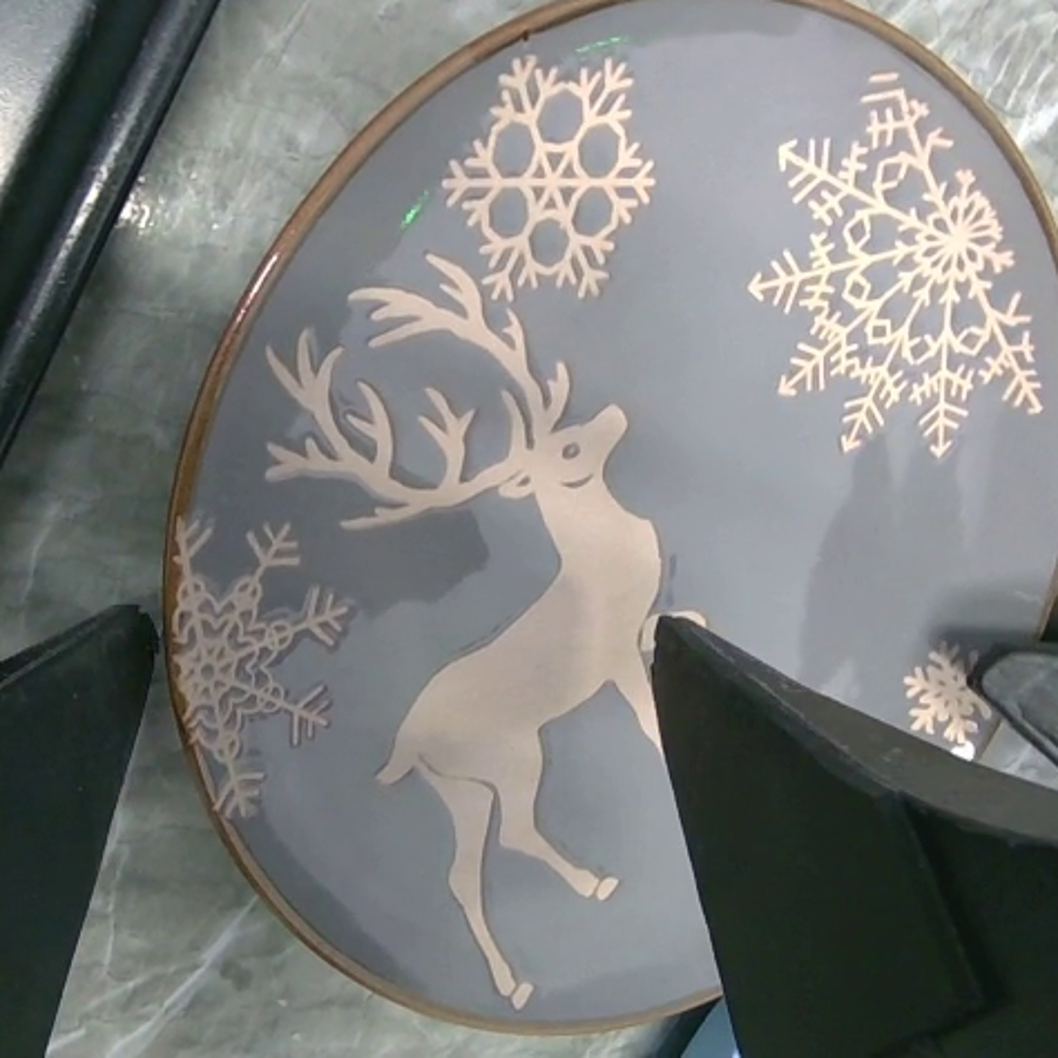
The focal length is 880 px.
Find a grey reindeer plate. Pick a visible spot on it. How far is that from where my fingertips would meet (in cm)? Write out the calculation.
Where the fingertips would meet: at (399, 632), depth ≈ 14.9 cm
Grey reindeer plate: at (672, 311), depth ≈ 17.3 cm
Forward = object depth - fingertip depth = 17.3 - 14.9 = 2.4 cm
Right of the fingertips ≈ 5.3 cm
Down from the fingertips ≈ -6.1 cm
Straight-line distance = √(forward² + right² + down²) = √(2.4² + 5.3² + (-6.1)²) = 8.4 cm
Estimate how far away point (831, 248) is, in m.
0.18
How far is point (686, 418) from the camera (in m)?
0.18
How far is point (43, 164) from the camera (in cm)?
13.4
